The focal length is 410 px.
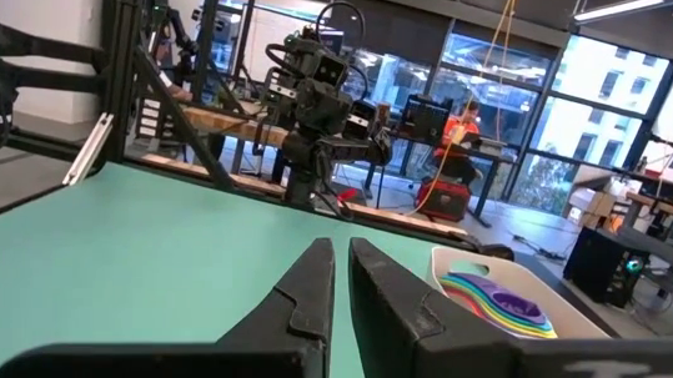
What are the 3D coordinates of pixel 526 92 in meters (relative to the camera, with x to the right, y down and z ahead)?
(2.201, -1.119, 4.891)

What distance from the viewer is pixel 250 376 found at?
0.04 meters

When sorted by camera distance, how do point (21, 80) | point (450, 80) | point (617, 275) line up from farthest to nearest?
point (450, 80)
point (617, 275)
point (21, 80)

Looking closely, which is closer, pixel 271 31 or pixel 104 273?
pixel 104 273

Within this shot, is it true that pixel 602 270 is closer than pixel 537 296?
No

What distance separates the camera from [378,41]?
4.73 m

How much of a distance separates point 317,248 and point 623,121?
19.632ft

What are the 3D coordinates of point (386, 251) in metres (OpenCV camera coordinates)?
(0.083, 0.105, 0.693)

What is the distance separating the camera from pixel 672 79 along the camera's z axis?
4859mm

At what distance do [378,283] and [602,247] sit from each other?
13.336 ft

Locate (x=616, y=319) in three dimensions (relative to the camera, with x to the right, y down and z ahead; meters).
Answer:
(2.075, 0.976, 3.140)

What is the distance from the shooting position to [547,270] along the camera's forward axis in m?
3.81

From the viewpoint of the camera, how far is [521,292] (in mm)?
544

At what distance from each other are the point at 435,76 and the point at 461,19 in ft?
2.19

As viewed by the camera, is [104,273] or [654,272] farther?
[654,272]

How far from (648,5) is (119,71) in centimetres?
461.2

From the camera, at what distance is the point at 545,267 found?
3820 mm

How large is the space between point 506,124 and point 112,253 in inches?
201.48

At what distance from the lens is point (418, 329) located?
6.3 cm

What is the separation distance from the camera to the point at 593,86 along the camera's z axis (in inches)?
192.71

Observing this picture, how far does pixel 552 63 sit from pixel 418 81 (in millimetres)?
1523

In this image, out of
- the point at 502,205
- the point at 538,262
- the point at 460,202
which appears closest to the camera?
the point at 538,262

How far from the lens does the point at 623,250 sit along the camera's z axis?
10.888 feet
